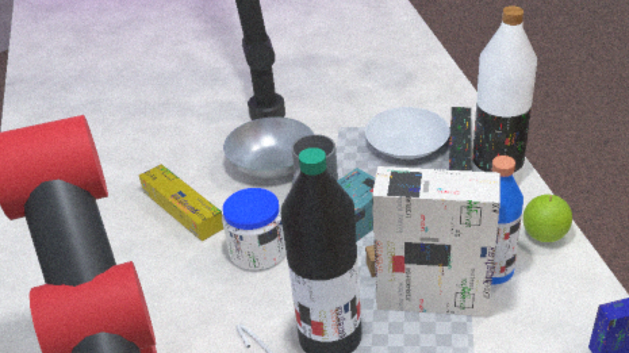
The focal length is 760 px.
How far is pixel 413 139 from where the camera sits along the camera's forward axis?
1397 millimetres

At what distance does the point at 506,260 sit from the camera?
107.9 centimetres

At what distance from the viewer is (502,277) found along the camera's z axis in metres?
1.100

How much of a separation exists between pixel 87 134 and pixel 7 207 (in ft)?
0.362

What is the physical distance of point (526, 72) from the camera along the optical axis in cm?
113.1

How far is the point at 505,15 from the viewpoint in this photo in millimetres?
1109

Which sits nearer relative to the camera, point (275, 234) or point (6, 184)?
point (6, 184)

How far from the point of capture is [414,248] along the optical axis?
0.999m

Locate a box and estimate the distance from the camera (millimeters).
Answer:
(181, 202), 1254 millimeters

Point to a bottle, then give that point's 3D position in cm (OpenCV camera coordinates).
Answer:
[505,95], at (29.0, -12.4, 115.1)

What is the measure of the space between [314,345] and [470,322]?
0.223 metres

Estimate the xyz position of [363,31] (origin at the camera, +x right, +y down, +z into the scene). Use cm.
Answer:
(11.1, -32.4, 174.3)

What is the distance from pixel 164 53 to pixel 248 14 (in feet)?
1.389

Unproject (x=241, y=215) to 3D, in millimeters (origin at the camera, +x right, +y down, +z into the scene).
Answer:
(-104, 57, 1126)

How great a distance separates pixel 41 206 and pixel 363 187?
52.0 cm

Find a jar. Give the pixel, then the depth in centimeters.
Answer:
[253, 229], 112.0 centimeters

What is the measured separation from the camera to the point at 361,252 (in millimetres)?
1183

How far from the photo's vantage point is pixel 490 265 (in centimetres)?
99.5
